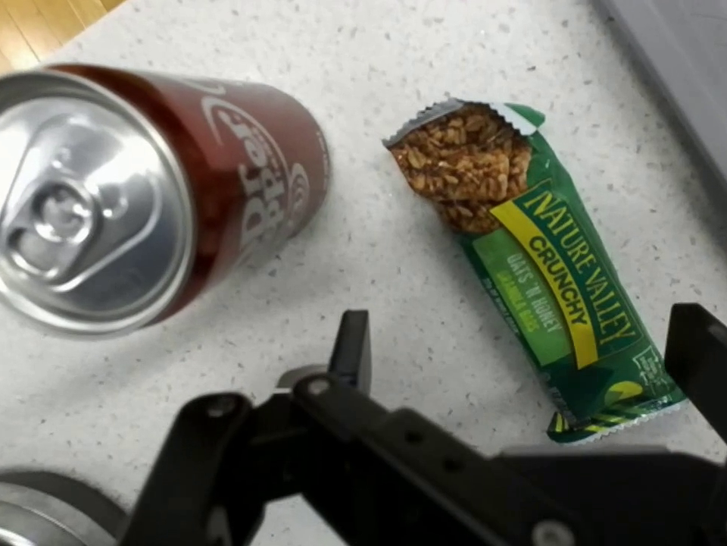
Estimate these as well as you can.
> Find the distance between the green granola bar at <542, 280> and the camera. Write numbers in words.
eighteen centimetres
> The spot at <618, 359> to the spot at <576, 435>, how far? Write numbers in words.
four centimetres
